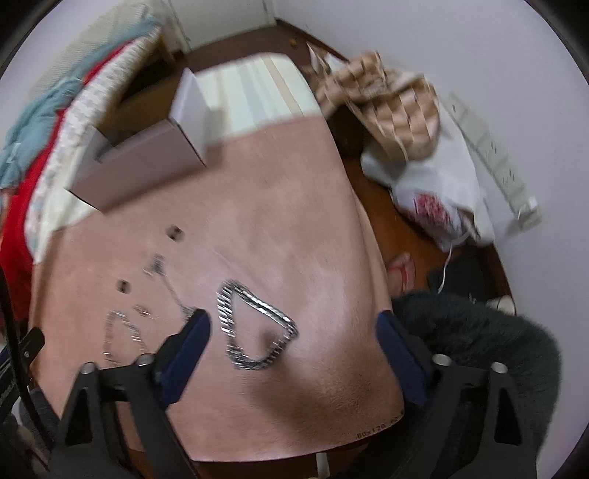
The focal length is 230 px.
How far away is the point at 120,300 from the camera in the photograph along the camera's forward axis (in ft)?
0.616

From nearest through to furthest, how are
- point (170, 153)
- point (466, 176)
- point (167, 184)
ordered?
1. point (170, 153)
2. point (167, 184)
3. point (466, 176)

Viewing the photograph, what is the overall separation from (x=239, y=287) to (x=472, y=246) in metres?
0.736

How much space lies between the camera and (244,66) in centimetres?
28.7

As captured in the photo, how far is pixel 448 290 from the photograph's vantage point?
0.534 meters

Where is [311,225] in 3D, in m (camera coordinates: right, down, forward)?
(0.016, -0.021, 0.192)

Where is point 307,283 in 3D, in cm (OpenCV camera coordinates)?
(1.1, 2.6, 17.7)

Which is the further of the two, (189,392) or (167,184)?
(167,184)

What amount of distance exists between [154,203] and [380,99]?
0.671 metres

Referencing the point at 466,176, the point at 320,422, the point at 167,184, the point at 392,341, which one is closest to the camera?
the point at 392,341

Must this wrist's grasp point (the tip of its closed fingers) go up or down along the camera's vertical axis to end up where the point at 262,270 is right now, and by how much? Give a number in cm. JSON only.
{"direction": "up", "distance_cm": 2.0}

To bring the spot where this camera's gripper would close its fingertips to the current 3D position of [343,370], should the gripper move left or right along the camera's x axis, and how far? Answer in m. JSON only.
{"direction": "right", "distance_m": 0.037}

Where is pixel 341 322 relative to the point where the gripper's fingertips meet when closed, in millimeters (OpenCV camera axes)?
(36, 19, 35)

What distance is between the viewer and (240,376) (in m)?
0.158

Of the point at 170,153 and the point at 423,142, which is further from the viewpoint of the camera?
the point at 423,142

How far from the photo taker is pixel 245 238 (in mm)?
194

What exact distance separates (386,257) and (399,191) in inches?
7.76

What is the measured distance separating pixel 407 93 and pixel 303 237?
633mm

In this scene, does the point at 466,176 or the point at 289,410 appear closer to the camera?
the point at 289,410

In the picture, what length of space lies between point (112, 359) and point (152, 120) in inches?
12.57

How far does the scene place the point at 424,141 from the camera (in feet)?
1.529

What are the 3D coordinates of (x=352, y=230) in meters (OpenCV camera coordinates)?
(0.050, -0.017, 0.188)

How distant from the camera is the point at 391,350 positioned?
0.086m

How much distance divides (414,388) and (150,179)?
29.3cm

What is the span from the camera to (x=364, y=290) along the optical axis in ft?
0.563

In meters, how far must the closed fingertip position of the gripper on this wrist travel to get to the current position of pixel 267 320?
0.050

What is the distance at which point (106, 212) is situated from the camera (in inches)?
9.02
